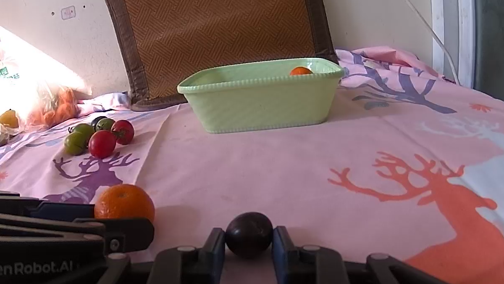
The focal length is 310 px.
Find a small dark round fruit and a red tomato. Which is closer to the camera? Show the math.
Small dark round fruit: at (250, 230), depth ≈ 13.9 cm
Red tomato: at (103, 141), depth ≈ 29.9 cm
Compare the depths: 13.9 < 29.9
Closer: small dark round fruit
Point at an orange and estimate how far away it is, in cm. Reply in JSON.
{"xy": [124, 200], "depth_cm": 17.3}
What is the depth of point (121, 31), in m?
0.53
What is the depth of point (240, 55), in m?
0.55
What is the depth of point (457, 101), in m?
0.33
